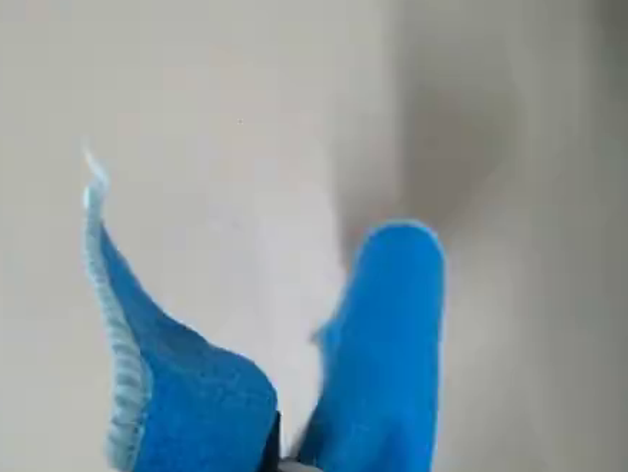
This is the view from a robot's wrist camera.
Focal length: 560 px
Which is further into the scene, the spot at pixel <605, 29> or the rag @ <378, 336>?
the spot at pixel <605, 29>

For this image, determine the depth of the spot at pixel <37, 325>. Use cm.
About 44.6 centimetres.

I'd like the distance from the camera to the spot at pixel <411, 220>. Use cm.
The depth is 37.5 centimetres.

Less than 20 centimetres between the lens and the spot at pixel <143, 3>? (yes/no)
no

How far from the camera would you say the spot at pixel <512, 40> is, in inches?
About 13.7 inches from the camera.

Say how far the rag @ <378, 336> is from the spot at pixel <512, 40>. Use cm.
Best guess: 24.0 centimetres.

